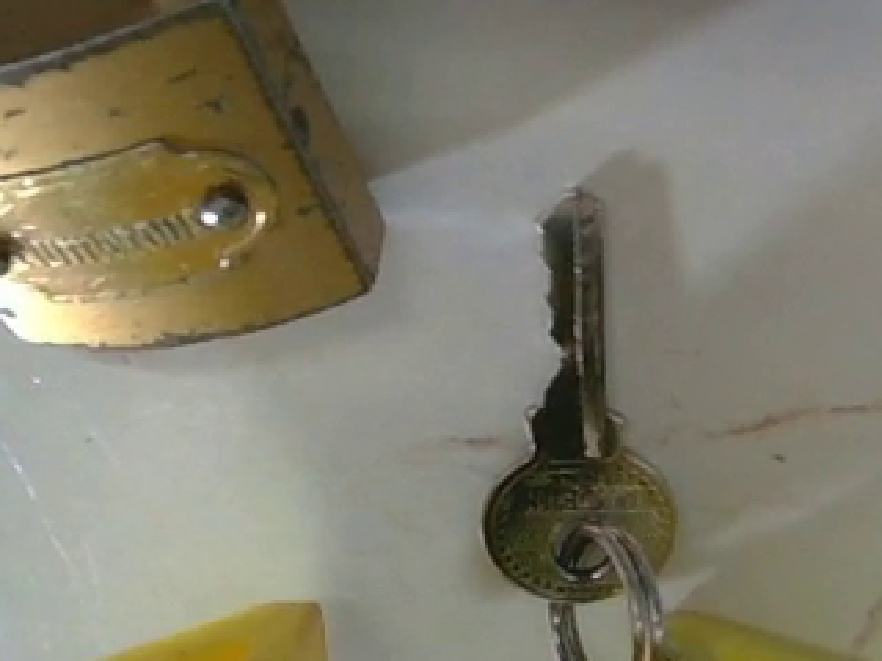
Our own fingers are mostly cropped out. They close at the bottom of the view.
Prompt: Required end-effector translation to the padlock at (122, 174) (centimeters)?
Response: left: 2 cm, up: 5 cm, back: 1 cm

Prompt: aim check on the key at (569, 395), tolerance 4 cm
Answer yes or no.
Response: yes

